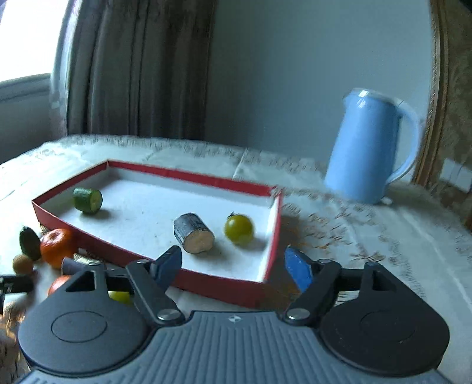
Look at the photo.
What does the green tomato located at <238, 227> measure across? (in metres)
Side to side, the width of the green tomato located at <238, 227> is about 0.033 metres.

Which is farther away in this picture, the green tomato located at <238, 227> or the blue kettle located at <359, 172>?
Comparing the blue kettle located at <359, 172> and the green tomato located at <238, 227>, the more distant object is the blue kettle.

